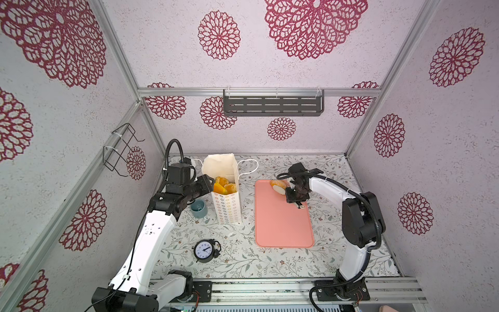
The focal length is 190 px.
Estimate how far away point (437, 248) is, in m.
0.70
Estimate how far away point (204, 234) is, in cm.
90.7
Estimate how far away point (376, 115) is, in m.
1.03
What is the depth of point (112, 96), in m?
0.80
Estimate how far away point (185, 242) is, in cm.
88.4
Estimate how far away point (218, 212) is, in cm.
84.9
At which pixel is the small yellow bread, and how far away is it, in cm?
(231, 188), 88.7 cm
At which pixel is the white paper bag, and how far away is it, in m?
(215, 166), 0.904 m
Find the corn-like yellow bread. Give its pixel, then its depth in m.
(222, 181), 0.960 m
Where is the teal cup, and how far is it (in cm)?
(199, 210), 90.6 cm
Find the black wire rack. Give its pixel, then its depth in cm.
(119, 145), 80.4 cm
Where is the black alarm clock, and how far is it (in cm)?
(205, 251), 82.8 cm
